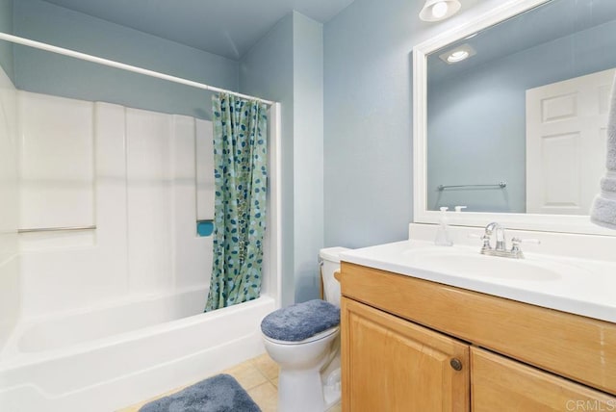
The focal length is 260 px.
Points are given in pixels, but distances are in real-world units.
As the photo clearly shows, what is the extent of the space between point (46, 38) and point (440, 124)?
101 inches

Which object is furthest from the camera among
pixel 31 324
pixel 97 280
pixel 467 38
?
pixel 97 280

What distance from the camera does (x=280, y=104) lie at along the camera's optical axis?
193 centimetres

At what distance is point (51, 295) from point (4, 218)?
0.63m

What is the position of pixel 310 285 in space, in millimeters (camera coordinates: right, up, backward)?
(18, -582, -1914)

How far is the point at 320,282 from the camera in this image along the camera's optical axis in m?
1.78

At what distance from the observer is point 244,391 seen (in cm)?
142

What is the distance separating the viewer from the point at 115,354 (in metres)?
1.30

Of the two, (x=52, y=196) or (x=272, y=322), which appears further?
(x=52, y=196)

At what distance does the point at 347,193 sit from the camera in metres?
1.79

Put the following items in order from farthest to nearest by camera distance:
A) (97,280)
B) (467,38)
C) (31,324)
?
(97,280), (31,324), (467,38)

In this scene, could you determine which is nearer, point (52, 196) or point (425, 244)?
point (425, 244)

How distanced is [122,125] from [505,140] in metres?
2.39

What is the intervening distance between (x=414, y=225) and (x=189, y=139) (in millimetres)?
1911

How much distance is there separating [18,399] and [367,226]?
72.8 inches

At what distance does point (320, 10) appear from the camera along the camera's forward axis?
1810 mm

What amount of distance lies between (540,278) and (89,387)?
1957 millimetres

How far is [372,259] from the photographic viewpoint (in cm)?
95

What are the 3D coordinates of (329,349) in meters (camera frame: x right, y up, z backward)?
(0.11, -0.75, -1.35)

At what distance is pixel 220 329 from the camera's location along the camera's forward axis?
162 cm

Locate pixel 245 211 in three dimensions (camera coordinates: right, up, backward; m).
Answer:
(-0.45, -0.04, -1.90)

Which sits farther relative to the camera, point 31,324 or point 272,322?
point 31,324

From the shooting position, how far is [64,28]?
5.90 feet
